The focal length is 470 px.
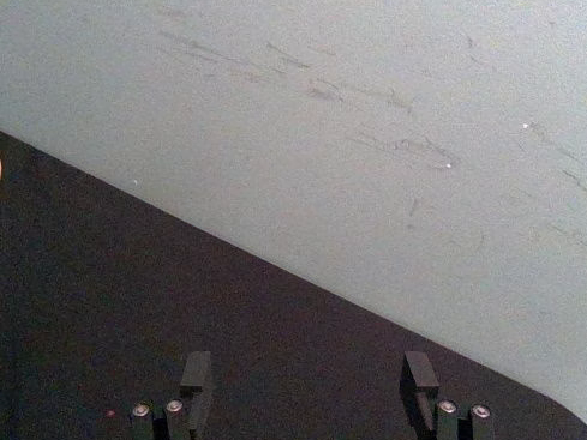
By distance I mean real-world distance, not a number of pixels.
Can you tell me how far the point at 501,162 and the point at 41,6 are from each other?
1.409ft

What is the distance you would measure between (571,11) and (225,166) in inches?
11.64

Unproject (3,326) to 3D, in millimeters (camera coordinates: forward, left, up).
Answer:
(285, 178, -66)

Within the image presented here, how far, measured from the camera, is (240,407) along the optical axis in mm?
302

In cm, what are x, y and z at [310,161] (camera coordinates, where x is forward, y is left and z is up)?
(41.6, -1.5, 5.2)

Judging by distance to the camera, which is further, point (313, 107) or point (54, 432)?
point (313, 107)

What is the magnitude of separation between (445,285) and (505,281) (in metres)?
0.050

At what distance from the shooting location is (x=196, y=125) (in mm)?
432

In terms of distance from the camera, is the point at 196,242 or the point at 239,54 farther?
the point at 196,242

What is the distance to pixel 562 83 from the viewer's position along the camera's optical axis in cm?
34.5

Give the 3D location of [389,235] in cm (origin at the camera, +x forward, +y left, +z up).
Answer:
(42.1, -8.5, -1.4)

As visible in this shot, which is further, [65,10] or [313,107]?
[65,10]

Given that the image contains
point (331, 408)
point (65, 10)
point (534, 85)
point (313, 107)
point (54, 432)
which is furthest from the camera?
point (65, 10)

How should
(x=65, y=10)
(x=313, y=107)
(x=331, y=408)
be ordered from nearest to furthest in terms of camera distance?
(x=331, y=408), (x=313, y=107), (x=65, y=10)

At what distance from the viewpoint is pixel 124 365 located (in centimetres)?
29.3

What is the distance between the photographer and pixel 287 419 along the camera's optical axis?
30.8cm

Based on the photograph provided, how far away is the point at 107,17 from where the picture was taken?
41.6 cm

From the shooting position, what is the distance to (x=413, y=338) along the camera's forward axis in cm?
42.3

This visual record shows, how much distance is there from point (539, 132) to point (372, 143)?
126 mm

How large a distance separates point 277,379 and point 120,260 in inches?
6.12

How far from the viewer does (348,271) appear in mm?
445

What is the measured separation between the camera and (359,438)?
1.036 ft

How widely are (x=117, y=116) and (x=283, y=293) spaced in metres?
0.232
